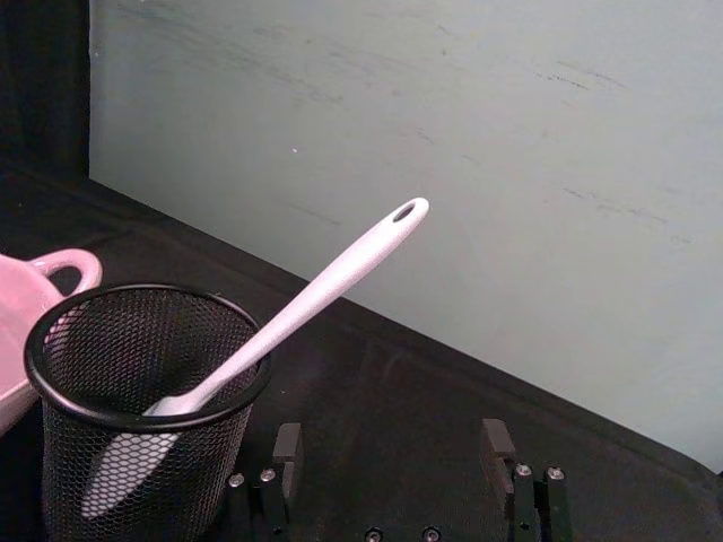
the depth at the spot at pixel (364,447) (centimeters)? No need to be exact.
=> About 30 centimeters.
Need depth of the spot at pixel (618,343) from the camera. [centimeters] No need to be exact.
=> About 69 centimeters.
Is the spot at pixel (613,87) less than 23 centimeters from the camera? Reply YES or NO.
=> NO.
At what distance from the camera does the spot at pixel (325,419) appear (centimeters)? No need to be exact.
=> About 31 centimeters.
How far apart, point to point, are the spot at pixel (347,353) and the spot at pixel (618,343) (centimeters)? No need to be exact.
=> About 53 centimeters.
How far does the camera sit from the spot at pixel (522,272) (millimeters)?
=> About 699 millimeters.
